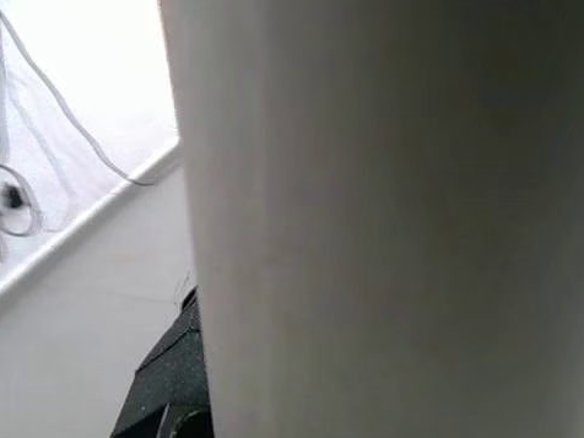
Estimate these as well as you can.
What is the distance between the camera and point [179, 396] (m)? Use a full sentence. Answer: The distance between the lens and point [179, 396] is 0.066 m.
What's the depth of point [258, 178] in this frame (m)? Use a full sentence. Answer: The picture puts point [258, 178] at a depth of 0.046 m.
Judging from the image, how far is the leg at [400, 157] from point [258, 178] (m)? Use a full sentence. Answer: The distance from the leg at [400, 157] to point [258, 178] is 0.013 m.
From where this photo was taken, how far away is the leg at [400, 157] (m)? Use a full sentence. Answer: Looking through the camera, the leg at [400, 157] is about 0.042 m away.
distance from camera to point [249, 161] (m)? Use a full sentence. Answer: The estimated depth of point [249, 161] from the camera is 0.046 m.
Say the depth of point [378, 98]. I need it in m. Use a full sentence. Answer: Judging by eye, point [378, 98] is 0.041 m from the camera.
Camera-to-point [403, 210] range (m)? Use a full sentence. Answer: The depth of point [403, 210] is 0.044 m.
